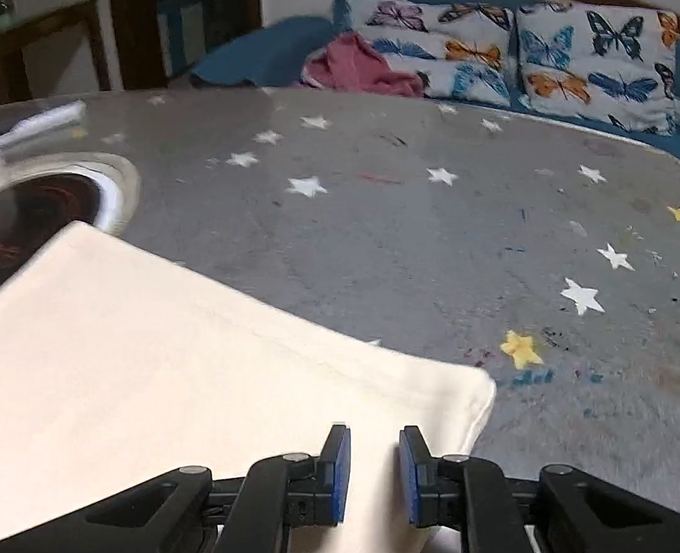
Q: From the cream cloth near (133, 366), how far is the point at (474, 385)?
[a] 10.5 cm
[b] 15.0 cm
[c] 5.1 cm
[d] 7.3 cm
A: [b]
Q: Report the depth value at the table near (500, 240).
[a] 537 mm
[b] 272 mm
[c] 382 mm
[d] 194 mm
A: [b]
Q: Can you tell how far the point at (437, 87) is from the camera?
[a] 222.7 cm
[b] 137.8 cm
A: [b]
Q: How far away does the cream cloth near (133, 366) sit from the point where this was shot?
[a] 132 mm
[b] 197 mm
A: [b]
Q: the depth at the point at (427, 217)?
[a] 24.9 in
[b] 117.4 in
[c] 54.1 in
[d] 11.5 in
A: [d]
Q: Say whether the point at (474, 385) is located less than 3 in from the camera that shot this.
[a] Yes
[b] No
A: [b]
